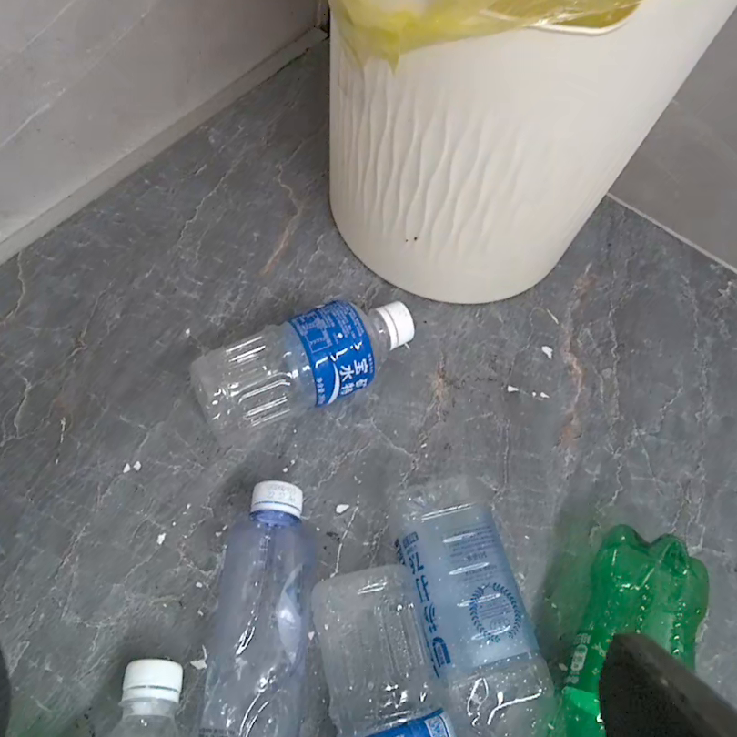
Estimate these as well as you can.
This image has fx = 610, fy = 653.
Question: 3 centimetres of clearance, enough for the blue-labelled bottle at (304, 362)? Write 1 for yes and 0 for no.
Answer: 0

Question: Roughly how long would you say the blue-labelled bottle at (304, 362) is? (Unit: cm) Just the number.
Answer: 16.1

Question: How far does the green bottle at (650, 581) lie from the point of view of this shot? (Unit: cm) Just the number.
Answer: 34.6

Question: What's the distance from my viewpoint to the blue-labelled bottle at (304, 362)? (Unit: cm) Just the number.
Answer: 40.8

